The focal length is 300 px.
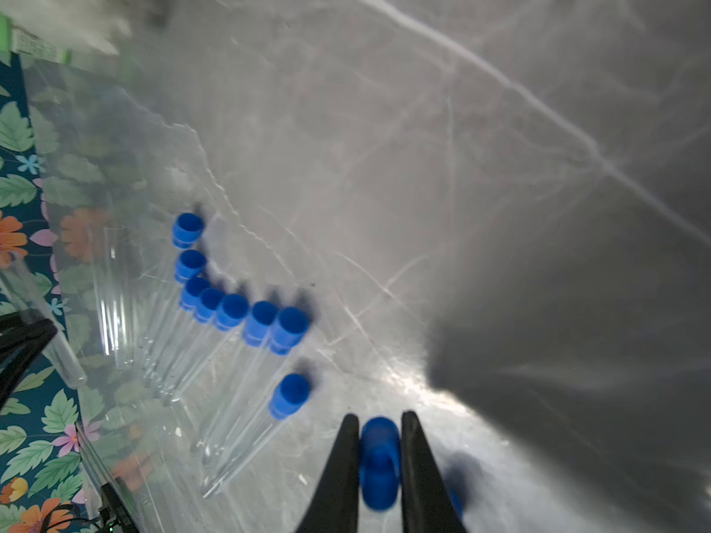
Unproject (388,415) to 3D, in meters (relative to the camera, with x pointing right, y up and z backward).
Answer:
(0.014, -0.056, -0.122)

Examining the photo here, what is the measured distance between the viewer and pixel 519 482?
0.301ft

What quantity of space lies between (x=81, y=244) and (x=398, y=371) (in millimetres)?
497

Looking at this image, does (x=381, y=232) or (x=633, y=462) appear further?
(x=381, y=232)

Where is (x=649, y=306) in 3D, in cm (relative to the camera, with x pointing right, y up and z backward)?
(7.0, -0.9, -6.7)

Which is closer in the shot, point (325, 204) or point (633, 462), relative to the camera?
point (633, 462)

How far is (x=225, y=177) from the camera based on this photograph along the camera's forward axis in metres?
0.176

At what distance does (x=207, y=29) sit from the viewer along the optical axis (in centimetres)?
16.9

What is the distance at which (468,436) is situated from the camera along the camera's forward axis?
0.101m

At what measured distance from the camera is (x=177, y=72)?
196mm

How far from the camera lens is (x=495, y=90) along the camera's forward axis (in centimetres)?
8.2

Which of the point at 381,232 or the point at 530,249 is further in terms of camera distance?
the point at 381,232

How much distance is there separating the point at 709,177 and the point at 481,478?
0.325ft

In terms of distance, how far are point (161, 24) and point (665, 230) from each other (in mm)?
280

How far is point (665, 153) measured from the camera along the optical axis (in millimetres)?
62

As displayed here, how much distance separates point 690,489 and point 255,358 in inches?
6.98

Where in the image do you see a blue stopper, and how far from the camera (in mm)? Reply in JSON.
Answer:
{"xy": [378, 456], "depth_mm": 85}

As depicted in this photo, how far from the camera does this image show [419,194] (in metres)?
0.100
